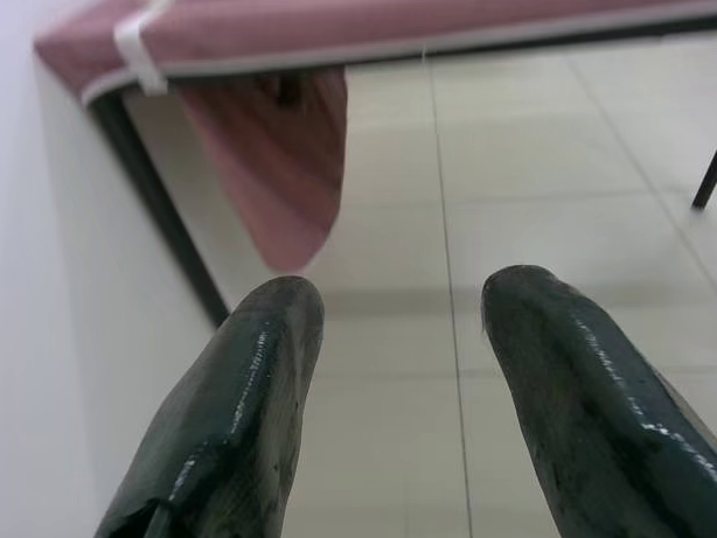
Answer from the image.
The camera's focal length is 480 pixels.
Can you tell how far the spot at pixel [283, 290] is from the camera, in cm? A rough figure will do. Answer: about 8 cm
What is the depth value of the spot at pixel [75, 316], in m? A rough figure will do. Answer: about 0.46 m
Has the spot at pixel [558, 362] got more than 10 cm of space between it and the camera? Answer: no
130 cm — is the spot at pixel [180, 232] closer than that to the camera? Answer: yes
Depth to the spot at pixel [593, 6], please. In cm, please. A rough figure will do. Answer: about 37 cm
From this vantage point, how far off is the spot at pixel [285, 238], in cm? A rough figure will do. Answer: about 73 cm
